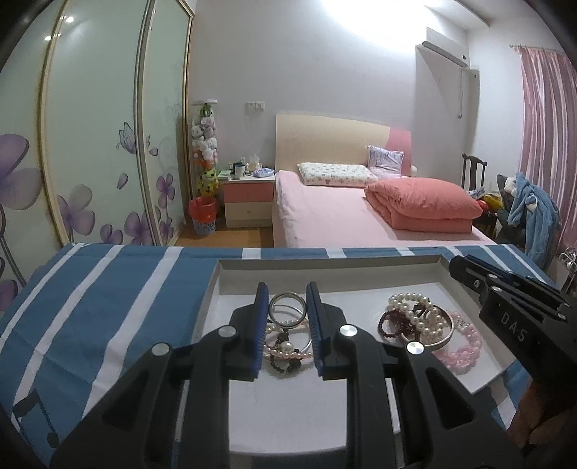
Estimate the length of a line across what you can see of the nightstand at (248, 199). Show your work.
Real size ≈ 45.2 cm
Opposite edges: (248, 176), (249, 227)
Size in the image = √((249 - 248)² + (227 - 176)²) = 51 px
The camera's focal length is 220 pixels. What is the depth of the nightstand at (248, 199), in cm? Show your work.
Depth = focal length · real size / size in the image = 220 · 45.2 / 51 = 195.0 cm
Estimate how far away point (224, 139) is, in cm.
190.6
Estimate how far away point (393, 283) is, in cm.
26.7
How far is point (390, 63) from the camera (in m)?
1.623
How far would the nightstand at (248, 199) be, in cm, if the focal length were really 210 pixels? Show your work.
Depth = focal length · real size / size in the image = 210 · 45.2 / 51 = 186.1 cm
